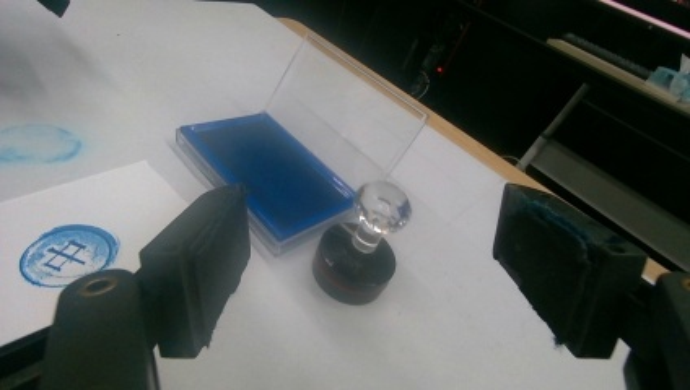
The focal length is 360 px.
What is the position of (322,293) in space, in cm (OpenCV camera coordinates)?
(-1.3, 6.3, 22.5)

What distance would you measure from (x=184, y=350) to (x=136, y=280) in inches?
0.67

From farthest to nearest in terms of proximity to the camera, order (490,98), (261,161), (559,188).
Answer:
1. (490,98)
2. (559,188)
3. (261,161)

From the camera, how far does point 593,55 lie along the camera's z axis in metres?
1.157

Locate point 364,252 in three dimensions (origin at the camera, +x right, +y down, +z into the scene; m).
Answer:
(0.012, 0.036, 0.221)

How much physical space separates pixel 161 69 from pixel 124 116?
9.8 cm

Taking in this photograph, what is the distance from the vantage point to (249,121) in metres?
0.318

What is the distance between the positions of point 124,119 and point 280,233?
0.174 m

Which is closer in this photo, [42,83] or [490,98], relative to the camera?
[42,83]

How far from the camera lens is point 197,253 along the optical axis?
2.61 inches

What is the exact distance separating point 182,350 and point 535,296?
7.8 cm

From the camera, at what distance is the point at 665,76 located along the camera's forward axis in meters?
0.993

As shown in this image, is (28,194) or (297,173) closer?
(28,194)

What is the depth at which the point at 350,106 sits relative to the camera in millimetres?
299

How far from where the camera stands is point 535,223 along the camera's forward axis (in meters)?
0.081

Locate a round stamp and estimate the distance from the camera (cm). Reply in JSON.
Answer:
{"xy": [358, 258], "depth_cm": 22.2}

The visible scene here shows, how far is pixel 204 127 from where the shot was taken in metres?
0.288

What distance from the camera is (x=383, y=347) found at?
21.0 cm
